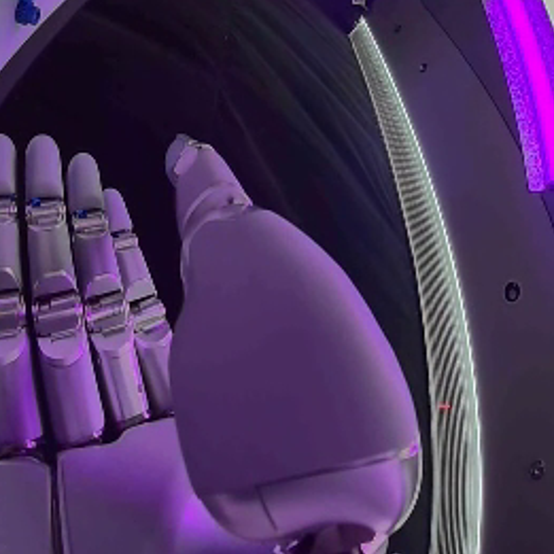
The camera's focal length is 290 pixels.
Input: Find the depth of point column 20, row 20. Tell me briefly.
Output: The distance between the lens and point column 20, row 20 is 145 mm.
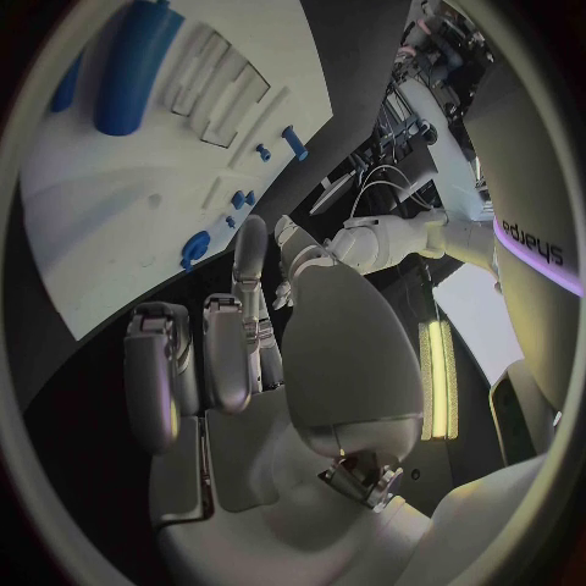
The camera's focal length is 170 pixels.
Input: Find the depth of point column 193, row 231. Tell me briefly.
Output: The distance between the lens and point column 193, row 231 is 243 mm.
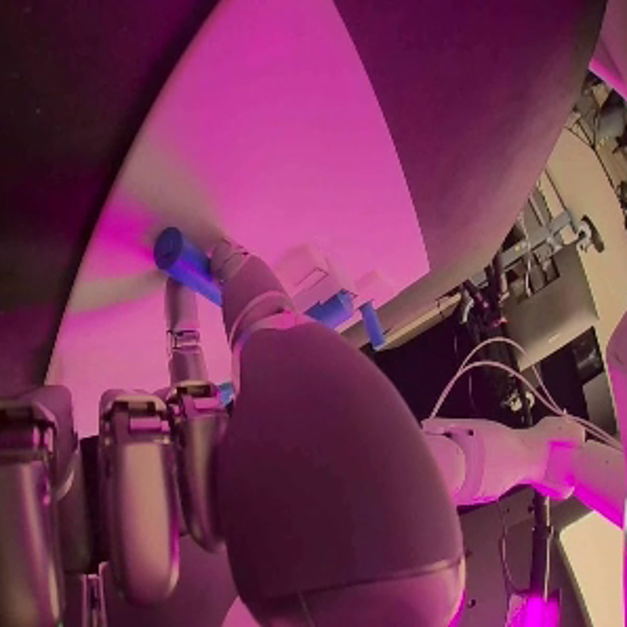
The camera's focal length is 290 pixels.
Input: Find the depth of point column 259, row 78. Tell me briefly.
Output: The distance between the lens and point column 259, row 78 is 73 mm.
